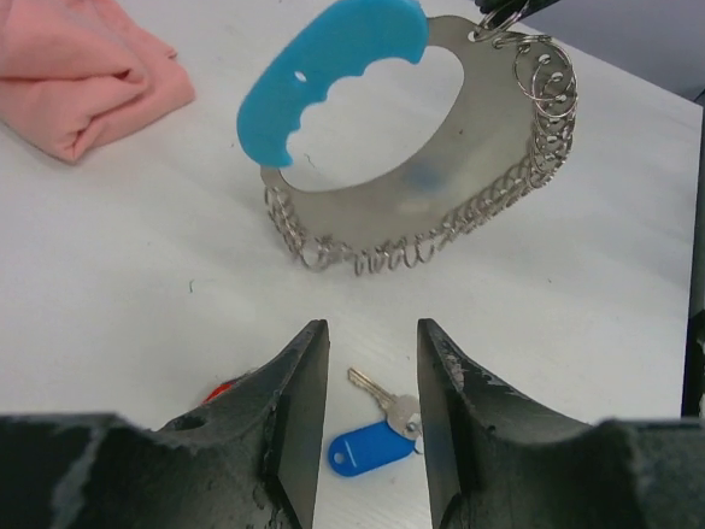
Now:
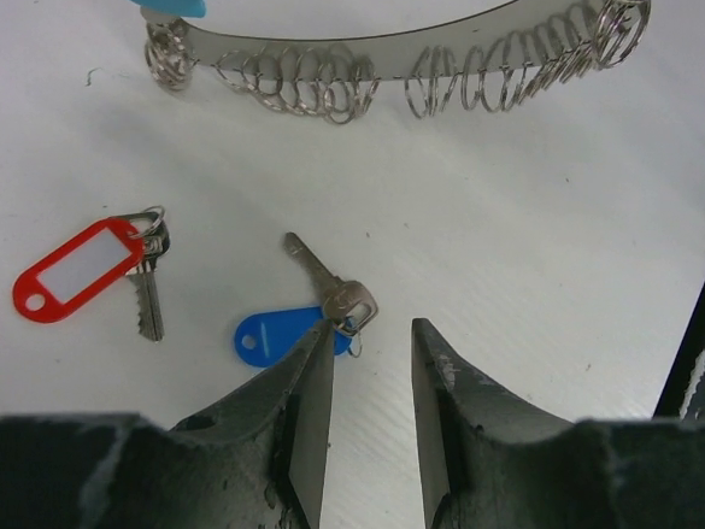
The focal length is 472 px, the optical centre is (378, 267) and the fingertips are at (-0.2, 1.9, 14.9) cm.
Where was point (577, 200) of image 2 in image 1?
[562, 294]
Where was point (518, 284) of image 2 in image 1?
[533, 370]
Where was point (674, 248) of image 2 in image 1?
[651, 316]
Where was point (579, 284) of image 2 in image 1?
[581, 361]
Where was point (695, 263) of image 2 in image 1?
[673, 324]
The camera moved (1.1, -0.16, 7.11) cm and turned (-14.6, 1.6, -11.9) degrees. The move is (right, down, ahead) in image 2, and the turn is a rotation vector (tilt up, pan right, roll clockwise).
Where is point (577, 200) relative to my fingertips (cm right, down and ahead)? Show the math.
Match in image 1: (562, 294)
Lens distortion: small
With the camera's turn undone = (562, 294) rotated by (14.6, -1.6, 11.9) degrees = (551, 210)
Disparity in x = 551 - 577 = -26 px
Pixels from centre = 551 - 378 = 173 px
Depth = (focal length * move right - pixels from centre * move ahead) / disparity = (472 * 1.1 - 173 * 7.11) / (-26) = (519.2 - 1230.03) / (-26) = -710.83 / (-26) = 27.3 cm
Right of the camera = (x - centre x) * depth / focal length = (577 - 378) * 27.3 / 472 = 11.5 cm
Down from the camera = (y - centre y) * depth / focal length = (200 - 267) * 27.3 / 472 = -3.9 cm
From the fingertips = (right, down, depth) - fingertips = (11.5, -3.9, 27.3) - (-0.2, 1.9, 14.9) = (11.7, -5.8, 12.4) cm
If I closed now, would that point be between the fingertips? no
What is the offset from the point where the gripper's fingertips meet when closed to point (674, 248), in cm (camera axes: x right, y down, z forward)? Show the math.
Match in image 1: (651, 316)
Lens distortion: small
With the camera's turn undone = (651, 316) rotated by (14.6, -1.6, 11.9) degrees = (628, 249)
Disparity in x = 628 - 674 = -46 px
Pixels from centre = 628 - 378 = 250 px
Depth = (focal length * move right - pixels from centre * move ahead) / disparity = (472 * 1.1 - 250 * 7.11) / (-46) = (519.2 - 1777.5) / (-46) = -1258.3 / (-46) = 27.4 cm
Right of the camera ~ 17.4 cm
Down from the camera ~ -1.1 cm
From the fingertips = (right, down, depth) - fingertips = (17.4, -1.1, 27.4) - (-0.2, 1.9, 14.9) = (17.6, -3.0, 12.5) cm
If I closed now, would that point be between the fingertips? no
